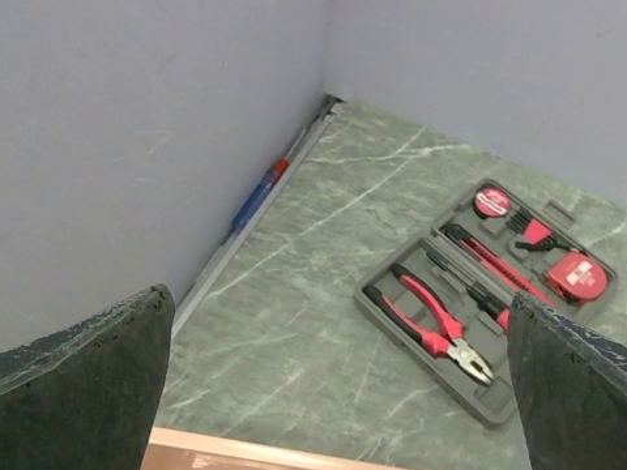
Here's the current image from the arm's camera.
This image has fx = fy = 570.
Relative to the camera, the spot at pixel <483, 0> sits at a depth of 61.3 cm.
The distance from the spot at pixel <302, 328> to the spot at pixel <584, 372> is 51.3 cm.
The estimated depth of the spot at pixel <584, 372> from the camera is 9.2 cm.
